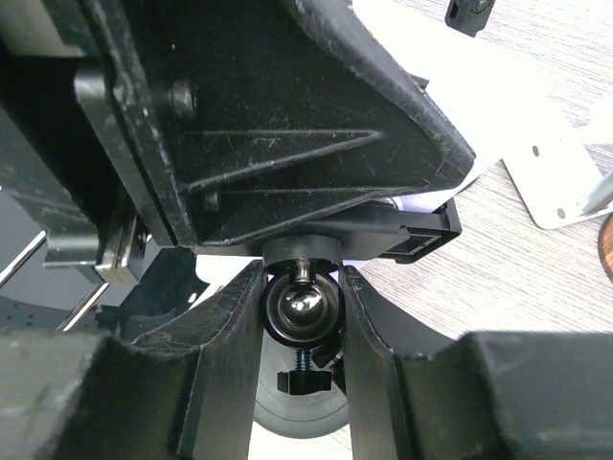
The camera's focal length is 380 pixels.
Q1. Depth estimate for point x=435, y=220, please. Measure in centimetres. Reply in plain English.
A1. 13.7 cm.

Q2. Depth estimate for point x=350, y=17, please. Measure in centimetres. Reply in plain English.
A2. 6.4 cm.

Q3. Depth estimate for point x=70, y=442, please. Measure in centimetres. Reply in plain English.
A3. 3.3 cm.

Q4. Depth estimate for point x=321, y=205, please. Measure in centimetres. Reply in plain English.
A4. 10.3 cm.

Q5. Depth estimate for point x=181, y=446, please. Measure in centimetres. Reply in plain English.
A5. 6.2 cm.

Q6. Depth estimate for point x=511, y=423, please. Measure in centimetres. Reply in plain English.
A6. 3.1 cm.

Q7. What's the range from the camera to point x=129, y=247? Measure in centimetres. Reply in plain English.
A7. About 7.7 cm.

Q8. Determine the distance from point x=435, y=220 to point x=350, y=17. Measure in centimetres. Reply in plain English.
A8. I'd say 8.9 cm.

